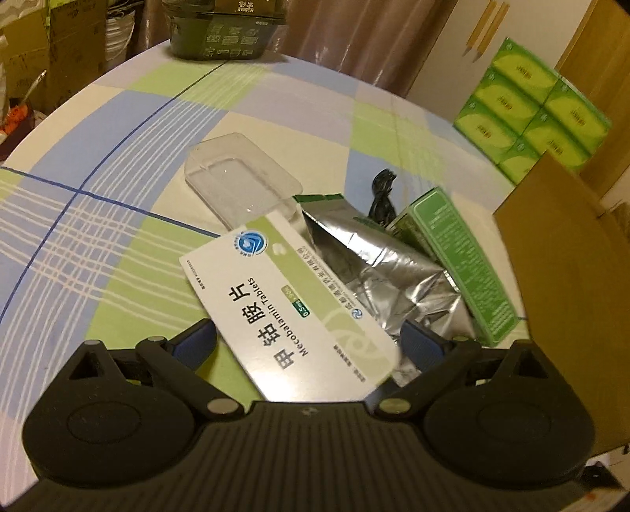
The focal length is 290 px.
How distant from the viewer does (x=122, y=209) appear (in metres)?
0.184

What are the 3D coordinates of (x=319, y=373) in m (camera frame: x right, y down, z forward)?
(0.005, 0.057, 0.129)

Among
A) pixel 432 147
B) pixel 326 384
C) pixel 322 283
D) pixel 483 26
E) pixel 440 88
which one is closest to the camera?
pixel 326 384

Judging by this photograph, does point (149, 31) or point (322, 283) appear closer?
point (322, 283)

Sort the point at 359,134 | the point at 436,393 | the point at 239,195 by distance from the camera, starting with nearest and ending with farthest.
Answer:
the point at 436,393
the point at 239,195
the point at 359,134

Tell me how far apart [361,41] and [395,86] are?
11.01 inches

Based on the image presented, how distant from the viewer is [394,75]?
117.2 centimetres

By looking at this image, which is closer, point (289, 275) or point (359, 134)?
point (289, 275)

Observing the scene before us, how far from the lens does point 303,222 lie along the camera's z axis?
17.8 cm

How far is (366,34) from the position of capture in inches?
40.71

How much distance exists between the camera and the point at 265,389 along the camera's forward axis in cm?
12.3

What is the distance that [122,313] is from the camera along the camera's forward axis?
14.5 centimetres

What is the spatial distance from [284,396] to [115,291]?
11.8cm

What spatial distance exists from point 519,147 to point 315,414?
1.948ft

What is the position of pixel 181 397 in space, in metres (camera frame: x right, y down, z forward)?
(-0.033, 0.037, 0.064)

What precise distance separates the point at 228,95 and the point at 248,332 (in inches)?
11.87

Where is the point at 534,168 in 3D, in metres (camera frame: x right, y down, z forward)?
(0.282, -0.104, 0.279)

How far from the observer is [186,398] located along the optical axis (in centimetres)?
6.2

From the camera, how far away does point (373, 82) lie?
122.1cm

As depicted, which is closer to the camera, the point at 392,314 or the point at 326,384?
the point at 326,384

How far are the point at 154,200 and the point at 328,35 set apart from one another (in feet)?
4.259

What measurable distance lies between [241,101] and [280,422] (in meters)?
0.348

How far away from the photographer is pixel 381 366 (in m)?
0.133
